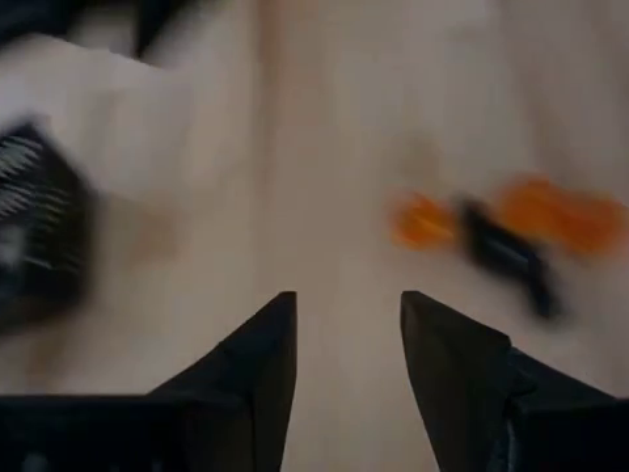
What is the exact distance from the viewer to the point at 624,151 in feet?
0.555

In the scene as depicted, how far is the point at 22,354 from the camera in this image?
0.805ft

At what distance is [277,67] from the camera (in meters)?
0.270

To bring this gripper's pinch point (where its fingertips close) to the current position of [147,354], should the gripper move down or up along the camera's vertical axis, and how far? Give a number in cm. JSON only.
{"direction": "down", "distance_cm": 3.9}

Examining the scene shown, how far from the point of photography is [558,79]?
0.636 feet

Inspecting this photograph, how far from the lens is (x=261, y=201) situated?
0.228 metres

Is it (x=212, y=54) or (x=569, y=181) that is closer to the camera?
(x=569, y=181)

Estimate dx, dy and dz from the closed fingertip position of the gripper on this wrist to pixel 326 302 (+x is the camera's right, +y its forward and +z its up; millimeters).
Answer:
(-6, 80, -9)

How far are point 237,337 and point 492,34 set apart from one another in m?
0.215

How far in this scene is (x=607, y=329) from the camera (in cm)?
14.6

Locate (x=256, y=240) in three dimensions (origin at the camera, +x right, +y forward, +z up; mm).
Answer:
(-30, 218, -2)

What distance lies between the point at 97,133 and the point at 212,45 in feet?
0.348

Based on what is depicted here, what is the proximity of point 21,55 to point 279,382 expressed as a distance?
49.1 cm

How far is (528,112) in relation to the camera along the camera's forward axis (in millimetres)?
192

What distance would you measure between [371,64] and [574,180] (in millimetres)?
126

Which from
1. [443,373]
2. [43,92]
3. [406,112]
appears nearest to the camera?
[443,373]

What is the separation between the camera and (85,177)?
294mm

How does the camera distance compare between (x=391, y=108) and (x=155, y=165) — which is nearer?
(x=391, y=108)

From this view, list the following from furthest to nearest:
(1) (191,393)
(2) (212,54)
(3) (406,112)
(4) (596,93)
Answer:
(2) (212,54) → (3) (406,112) → (4) (596,93) → (1) (191,393)

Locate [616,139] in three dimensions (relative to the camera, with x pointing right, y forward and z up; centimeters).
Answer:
(12.5, 17.2, 4.0)

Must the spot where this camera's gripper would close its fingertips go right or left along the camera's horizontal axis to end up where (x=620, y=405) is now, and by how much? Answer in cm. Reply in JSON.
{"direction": "right", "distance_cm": 1.9}

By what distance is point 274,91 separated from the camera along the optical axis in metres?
0.262

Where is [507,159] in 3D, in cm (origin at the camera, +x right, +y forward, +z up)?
(8.6, 18.7, 3.4)

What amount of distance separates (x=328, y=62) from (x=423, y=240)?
0.134 metres

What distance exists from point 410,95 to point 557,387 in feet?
0.616

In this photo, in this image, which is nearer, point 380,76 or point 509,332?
point 509,332

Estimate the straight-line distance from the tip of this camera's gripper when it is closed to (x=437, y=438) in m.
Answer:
0.034
